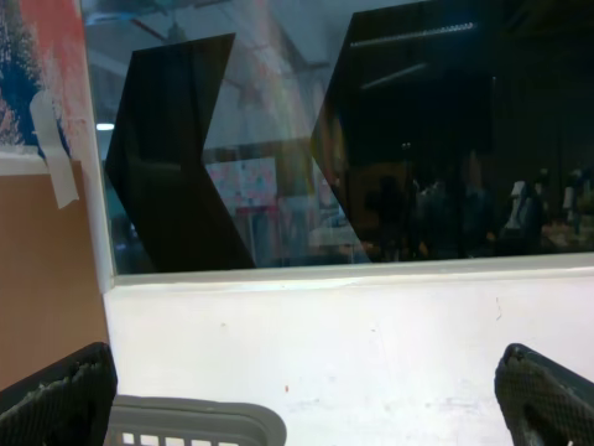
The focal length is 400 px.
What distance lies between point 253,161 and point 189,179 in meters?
0.13

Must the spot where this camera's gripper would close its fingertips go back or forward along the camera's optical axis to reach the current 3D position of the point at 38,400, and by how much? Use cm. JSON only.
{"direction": "back", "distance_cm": 2.2}

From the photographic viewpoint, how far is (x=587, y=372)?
0.60 meters

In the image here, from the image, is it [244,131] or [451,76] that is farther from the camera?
[244,131]

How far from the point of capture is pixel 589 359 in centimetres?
59.9

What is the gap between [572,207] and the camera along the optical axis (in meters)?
0.62

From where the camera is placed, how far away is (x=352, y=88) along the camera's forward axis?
66.6 centimetres

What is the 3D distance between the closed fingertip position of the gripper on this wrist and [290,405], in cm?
67.6

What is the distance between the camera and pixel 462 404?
2.112 ft

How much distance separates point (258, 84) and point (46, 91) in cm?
35.0

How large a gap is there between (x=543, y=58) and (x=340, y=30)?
31.6 cm

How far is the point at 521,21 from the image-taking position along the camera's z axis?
1.974ft

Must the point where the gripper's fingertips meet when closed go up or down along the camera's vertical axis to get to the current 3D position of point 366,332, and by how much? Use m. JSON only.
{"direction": "down", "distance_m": 0.148}

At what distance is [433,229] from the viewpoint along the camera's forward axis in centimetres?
66.6

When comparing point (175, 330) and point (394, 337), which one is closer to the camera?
point (394, 337)

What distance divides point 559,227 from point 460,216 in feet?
0.49

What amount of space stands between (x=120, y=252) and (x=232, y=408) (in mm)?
463

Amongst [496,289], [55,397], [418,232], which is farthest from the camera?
[418,232]

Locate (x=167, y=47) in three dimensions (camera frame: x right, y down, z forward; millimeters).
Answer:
(-233, -316, 724)

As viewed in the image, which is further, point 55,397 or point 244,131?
point 244,131

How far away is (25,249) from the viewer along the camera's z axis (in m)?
0.60

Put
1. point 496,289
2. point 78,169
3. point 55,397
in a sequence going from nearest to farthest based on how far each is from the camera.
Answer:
point 55,397
point 496,289
point 78,169

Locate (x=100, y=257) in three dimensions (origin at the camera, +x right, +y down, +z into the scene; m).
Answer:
(-0.368, 0.064, 0.755)

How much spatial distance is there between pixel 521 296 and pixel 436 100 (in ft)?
1.09

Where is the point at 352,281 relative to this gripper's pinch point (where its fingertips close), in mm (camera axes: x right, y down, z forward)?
(91, 63, 568)

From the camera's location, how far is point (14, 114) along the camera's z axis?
0.61 metres

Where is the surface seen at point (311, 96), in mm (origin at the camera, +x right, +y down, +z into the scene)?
(24, -215, 682)
